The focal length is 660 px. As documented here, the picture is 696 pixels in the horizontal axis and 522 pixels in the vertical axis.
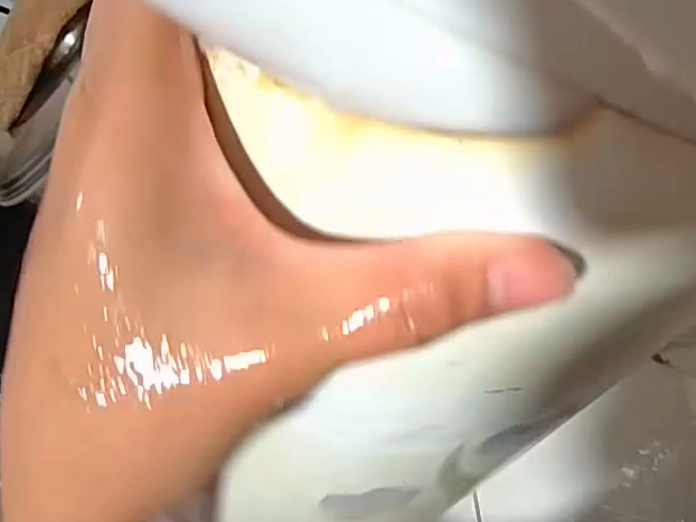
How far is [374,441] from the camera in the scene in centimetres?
18.2

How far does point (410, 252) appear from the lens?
109mm

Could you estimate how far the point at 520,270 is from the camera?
109 millimetres

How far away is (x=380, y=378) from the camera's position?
0.511ft

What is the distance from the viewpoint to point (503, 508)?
18.05 inches

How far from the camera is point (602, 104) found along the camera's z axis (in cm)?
8.8

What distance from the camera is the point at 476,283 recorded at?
107 mm

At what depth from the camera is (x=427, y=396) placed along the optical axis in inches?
6.30
